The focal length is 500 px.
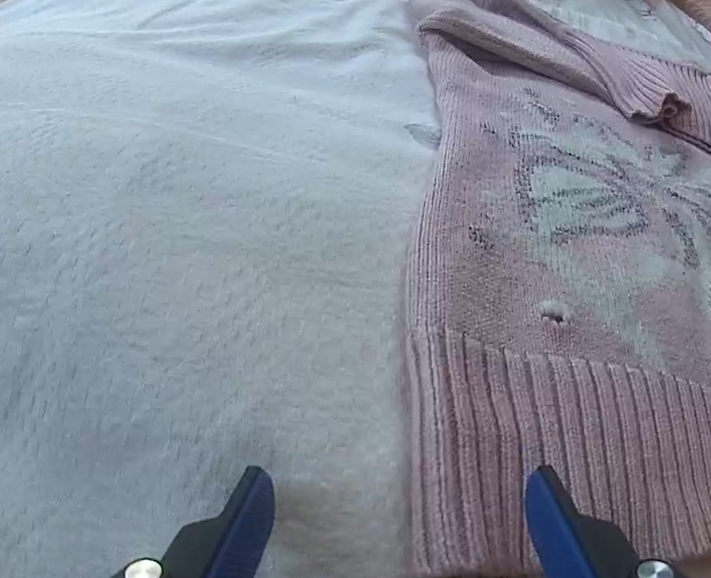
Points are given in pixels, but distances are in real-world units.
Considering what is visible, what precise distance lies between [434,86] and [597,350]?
0.21 metres

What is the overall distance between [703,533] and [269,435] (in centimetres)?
15.8

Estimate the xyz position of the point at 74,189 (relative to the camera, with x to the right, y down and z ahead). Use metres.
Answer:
(-0.102, -0.039, 0.159)

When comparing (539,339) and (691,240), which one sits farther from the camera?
(691,240)

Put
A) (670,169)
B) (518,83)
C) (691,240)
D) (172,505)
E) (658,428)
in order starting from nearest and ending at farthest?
(172,505)
(658,428)
(691,240)
(670,169)
(518,83)

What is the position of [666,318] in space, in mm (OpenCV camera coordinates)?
(142, 10, 198)

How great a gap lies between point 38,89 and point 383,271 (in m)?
0.20

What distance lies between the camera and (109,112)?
7.69 inches

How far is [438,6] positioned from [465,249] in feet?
0.93

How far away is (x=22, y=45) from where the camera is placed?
23.3 centimetres

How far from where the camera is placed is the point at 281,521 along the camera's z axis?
11.8cm

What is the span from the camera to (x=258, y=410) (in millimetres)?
134

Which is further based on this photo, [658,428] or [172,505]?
[658,428]

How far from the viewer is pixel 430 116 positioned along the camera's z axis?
27.7 cm

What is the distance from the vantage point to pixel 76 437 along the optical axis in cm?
11.6

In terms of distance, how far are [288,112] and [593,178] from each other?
0.18m

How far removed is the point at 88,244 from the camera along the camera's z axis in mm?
147

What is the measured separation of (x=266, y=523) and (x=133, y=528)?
0.04 meters

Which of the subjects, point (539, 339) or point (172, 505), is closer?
point (172, 505)

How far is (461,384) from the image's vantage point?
0.15m

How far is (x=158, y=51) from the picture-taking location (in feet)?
0.86

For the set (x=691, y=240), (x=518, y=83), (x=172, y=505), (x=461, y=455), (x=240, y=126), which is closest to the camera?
(x=172, y=505)

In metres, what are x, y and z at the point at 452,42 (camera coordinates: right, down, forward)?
(0.071, -0.198, 0.358)
